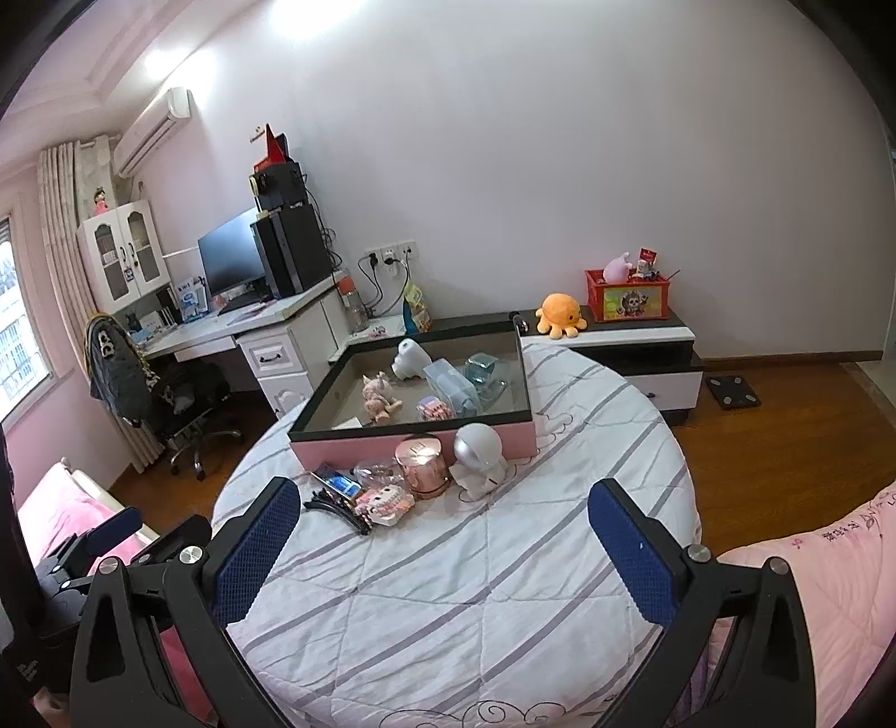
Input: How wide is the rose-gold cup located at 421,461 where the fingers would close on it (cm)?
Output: approximately 4.0 centimeters
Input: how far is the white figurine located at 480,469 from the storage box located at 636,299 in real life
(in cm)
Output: approximately 118.3 centimeters
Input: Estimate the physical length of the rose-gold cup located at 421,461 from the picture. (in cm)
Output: approximately 6.2 centimeters
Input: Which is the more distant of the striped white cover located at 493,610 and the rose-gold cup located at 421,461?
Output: the rose-gold cup
